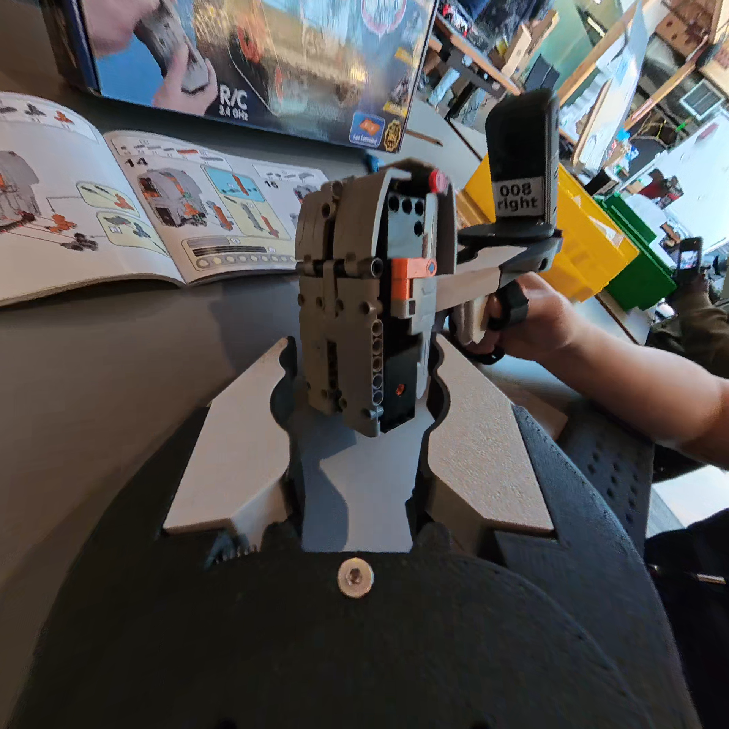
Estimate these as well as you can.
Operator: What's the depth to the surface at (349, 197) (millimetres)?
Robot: About 117 millimetres
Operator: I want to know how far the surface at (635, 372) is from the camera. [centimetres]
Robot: About 30.8 centimetres
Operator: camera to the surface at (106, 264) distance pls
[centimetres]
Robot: About 14.4 centimetres
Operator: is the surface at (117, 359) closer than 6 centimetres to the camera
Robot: No
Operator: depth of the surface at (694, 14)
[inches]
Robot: About 175.8 inches
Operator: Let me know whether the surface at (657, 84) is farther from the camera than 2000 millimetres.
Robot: Yes
